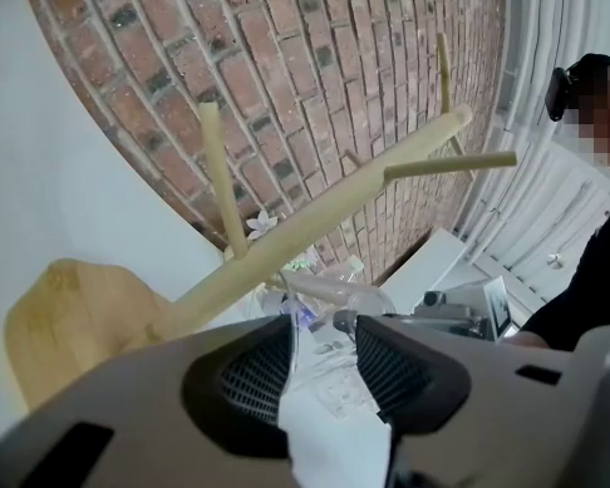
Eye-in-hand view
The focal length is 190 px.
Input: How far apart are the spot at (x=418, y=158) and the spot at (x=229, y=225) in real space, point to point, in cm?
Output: Approx. 12.2 cm
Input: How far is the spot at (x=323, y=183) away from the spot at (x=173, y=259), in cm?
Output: Approx. 39.0 cm
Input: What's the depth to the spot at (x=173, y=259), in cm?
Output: Approx. 24.8 cm
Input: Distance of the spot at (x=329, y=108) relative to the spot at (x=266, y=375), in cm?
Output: Approx. 46.2 cm
